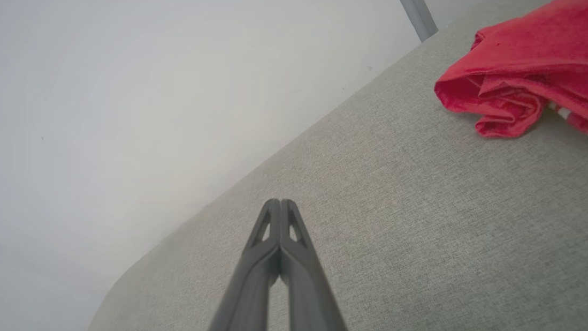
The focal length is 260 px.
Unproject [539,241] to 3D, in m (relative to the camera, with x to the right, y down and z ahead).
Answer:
(0.131, 0.040, 0.144)

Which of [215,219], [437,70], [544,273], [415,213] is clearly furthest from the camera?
[215,219]

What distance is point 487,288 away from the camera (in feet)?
0.488

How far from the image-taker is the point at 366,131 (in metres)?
0.308

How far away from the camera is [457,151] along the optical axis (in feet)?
0.695

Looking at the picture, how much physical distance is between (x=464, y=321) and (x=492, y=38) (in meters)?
0.205

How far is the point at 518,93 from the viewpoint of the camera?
179 millimetres

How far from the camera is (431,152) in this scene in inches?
8.97

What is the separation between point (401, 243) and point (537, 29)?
0.176 metres

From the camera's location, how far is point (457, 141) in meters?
0.220

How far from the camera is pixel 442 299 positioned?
0.524 ft

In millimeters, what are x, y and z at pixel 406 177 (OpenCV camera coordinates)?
(94, 10, 227)

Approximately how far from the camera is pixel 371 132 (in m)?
0.301

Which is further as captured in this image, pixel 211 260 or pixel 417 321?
pixel 211 260

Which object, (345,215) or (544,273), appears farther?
(345,215)

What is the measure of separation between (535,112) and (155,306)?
1.561 feet

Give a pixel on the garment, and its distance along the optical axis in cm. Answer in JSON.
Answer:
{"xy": [533, 69], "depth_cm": 15.9}

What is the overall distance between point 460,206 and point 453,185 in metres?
0.018
